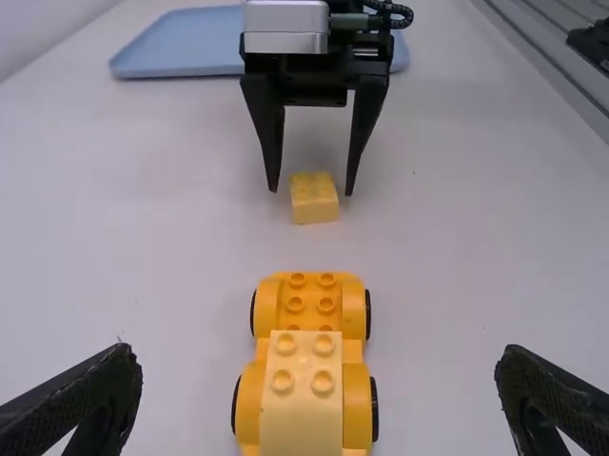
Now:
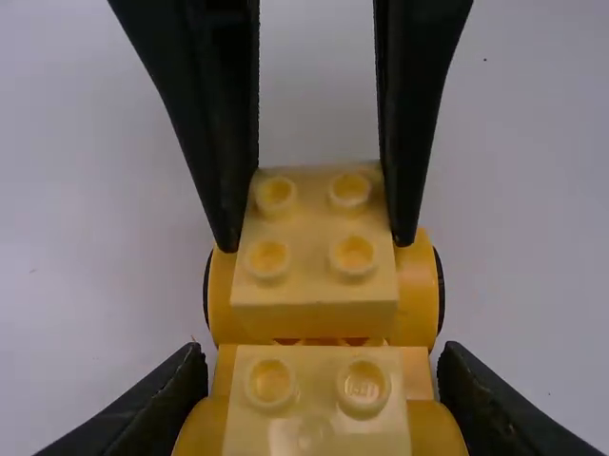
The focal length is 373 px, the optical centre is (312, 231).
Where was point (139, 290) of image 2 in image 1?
[199, 313]
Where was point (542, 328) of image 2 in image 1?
[424, 334]
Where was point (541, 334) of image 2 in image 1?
[423, 338]
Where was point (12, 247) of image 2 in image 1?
[124, 289]
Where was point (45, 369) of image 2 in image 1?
[149, 354]
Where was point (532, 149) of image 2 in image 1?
[436, 232]
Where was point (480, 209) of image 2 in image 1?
[398, 268]
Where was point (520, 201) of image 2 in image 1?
[424, 264]
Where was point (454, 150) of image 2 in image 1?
[388, 232]
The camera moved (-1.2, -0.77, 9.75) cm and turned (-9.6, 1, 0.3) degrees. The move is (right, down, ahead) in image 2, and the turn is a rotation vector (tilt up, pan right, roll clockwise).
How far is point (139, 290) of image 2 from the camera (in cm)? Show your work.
In image 1: (199, 313)
Lens distortion: small
Corrected for the turn = (199, 313) rotated by (9.6, -1, -0.3) degrees = (195, 250)
Parallax in x = 195 - 139 = 56 px
Pixels from centre = 195 - 312 = -117 px
Depth = (focal length * move right - pixels from centre * move ahead) / parallax = (373 * (-1.2) - (-117) * 9.75) / 56 = (-447.6 - (-1140.75)) / 56 = 693.15 / 56 = 12.4 cm
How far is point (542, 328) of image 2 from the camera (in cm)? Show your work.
In image 1: (424, 334)
Lens distortion: small
Corrected for the turn = (424, 334) rotated by (9.6, -1, -0.3) degrees = (414, 268)
Parallax in x = 414 - 542 = -128 px
Pixels from centre = 414 - 312 = 102 px
Depth = (focal length * move right - pixels from centre * move ahead) / parallax = (373 * (-1.2) - 102 * 9.75) / (-128) = (-447.6 - 994.5) / (-128) = -1442.1 / (-128) = 11.3 cm
